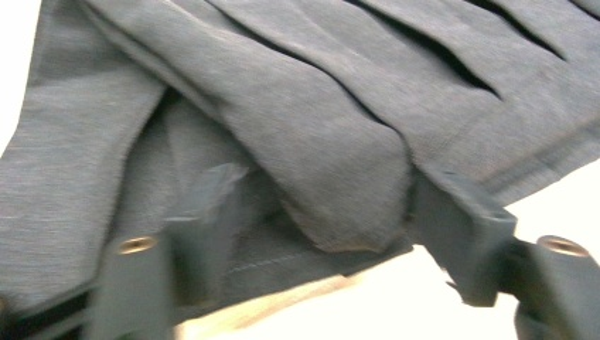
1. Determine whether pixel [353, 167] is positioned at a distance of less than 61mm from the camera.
No.
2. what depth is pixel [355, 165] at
The camera is 10.1cm from pixel [355, 165].
